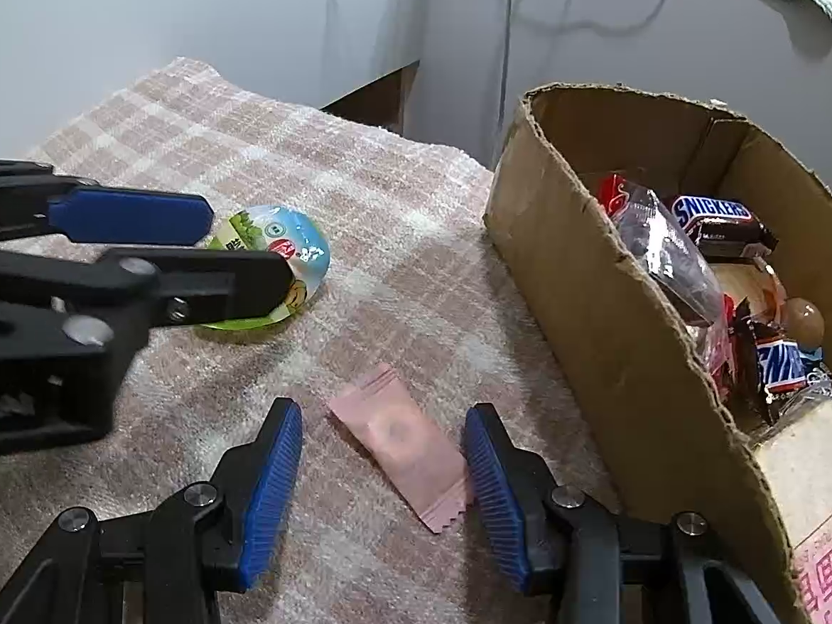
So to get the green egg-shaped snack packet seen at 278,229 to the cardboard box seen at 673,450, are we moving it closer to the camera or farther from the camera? Closer.
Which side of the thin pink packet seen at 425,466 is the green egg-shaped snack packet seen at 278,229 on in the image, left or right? Left.
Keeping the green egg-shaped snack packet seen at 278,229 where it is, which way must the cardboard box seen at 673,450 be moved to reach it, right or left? Left.
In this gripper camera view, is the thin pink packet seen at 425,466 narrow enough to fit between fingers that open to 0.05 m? Yes.
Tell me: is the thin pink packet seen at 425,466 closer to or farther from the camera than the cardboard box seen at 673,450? Farther.
